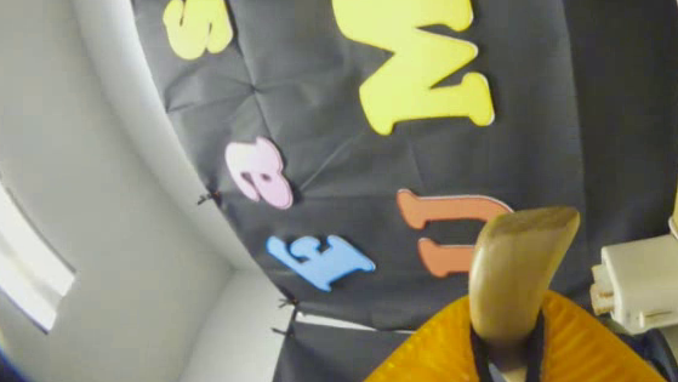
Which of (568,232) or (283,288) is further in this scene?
(283,288)

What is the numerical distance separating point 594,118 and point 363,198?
575mm

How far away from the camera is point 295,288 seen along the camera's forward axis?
1406 millimetres

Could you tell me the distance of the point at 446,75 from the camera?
26.74 inches

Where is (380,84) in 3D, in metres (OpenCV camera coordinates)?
(0.077, -0.241, 0.765)

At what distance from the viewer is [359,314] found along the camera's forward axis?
4.268 ft

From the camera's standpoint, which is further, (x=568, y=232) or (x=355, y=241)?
(x=355, y=241)

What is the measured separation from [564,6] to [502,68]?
169 mm

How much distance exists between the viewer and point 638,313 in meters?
0.435

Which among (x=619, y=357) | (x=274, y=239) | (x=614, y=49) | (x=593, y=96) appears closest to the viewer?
(x=619, y=357)

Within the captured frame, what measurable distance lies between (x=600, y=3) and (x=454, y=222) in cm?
61.2

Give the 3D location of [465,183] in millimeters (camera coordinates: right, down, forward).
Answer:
(264, -16, 798)

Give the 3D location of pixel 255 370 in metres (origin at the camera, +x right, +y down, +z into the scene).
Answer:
(-0.408, 0.804, 1.409)

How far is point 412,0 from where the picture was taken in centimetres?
62.7

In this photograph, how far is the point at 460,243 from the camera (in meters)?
0.903

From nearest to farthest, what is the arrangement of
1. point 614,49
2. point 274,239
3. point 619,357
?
point 619,357
point 614,49
point 274,239

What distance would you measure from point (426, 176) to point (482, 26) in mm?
382

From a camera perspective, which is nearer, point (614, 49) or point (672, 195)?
point (614, 49)

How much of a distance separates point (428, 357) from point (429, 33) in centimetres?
68.2

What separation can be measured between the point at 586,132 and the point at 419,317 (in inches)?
32.29

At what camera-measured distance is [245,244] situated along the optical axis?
4.569 feet

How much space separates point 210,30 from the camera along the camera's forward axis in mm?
915

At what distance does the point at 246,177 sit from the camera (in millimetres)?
1159
